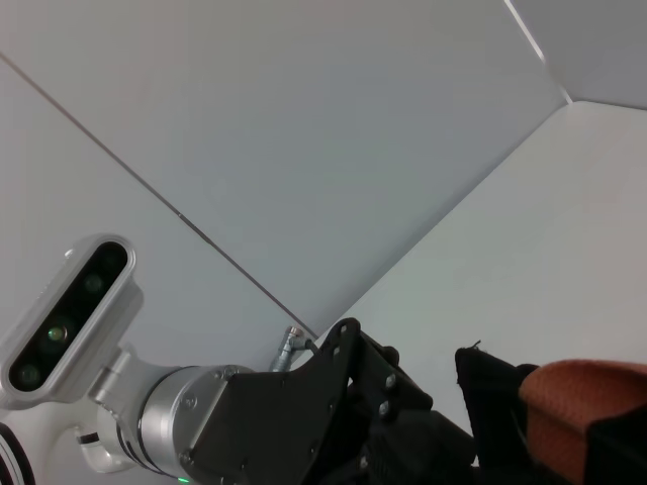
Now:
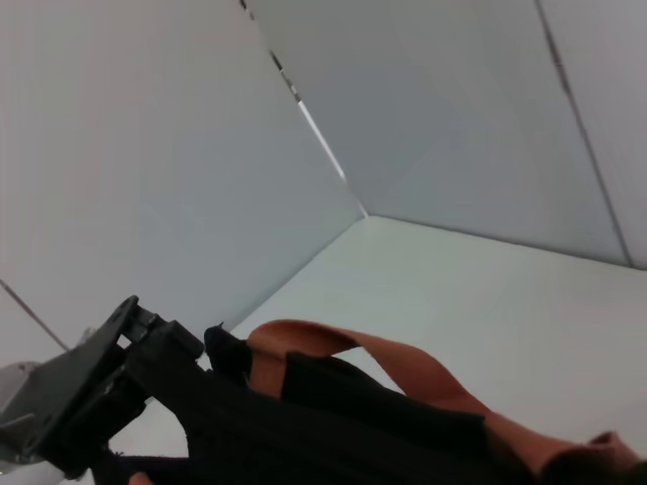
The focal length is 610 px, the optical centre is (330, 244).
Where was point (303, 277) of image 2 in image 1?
[493, 186]
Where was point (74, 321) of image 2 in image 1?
[253, 250]
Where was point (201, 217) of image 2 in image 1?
[374, 128]
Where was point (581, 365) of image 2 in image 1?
out of view
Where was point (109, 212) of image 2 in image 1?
[277, 132]
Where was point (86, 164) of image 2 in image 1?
[248, 80]
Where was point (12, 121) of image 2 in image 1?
[168, 41]
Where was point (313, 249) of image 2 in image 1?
[503, 151]
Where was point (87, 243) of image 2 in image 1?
[258, 168]
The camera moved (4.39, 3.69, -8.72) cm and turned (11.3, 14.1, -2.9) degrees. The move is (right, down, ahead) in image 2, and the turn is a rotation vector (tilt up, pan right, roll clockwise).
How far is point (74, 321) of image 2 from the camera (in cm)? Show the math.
In image 1: (253, 250)
Lens distortion: small
Corrected for the turn = (253, 250) rotated by (-11.3, -14.1, 2.9) degrees = (85, 369)
Shift in y = 369 − 321 = 48 px
Pixels from centre = 369 − 244 = 125 px
Depth = (focal length × move down − pixels from centre × move ahead) ÷ shift = (610 × 3.69 − 125 × (-8.72)) ÷ 48 = (2250.9 − (-1090)) ÷ 48 = 3340.9 ÷ 48 = 69.6 cm
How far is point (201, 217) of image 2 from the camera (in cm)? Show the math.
In image 1: (374, 128)
Lens distortion: small
Corrected for the turn = (374, 128) rotated by (-11.3, -14.1, 2.9) degrees = (226, 248)
Shift in y = 248 − 217 = 31 px
Pixels from centre = 248 − 244 = 4 px
Depth = (focal length × move down − pixels from centre × move ahead) ÷ shift = (610 × 3.69 − 4 × (-8.72)) ÷ 31 = (2250.9 − (-34.88)) ÷ 31 = 2285.78 ÷ 31 = 73.7 cm
